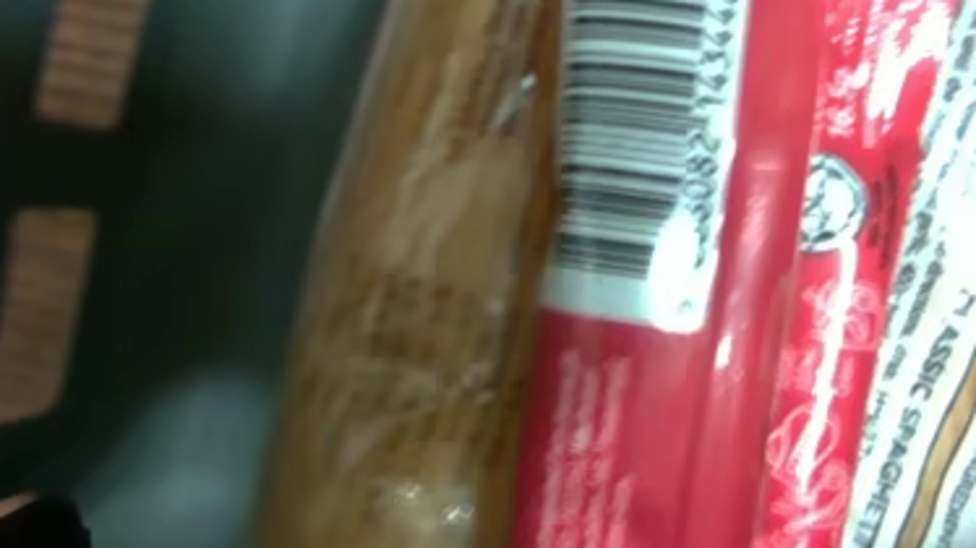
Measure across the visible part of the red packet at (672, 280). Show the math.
Physical size ~ 1.7 cm
Edges: (551, 268), (785, 292)
Size in the image = sqrt((785 - 551)**2 + (292 - 268)**2) = 235 px
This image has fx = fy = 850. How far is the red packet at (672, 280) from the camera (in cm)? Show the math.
Depth = focal length * physical size / size in the image = 850 * 1.7 / 235 = 6.1 cm
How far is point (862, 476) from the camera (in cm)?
6.7
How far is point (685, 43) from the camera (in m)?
0.063
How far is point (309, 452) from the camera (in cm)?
7.3
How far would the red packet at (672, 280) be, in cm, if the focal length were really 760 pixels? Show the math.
Depth = focal length * physical size / size in the image = 760 * 1.7 / 235 = 5.5 cm
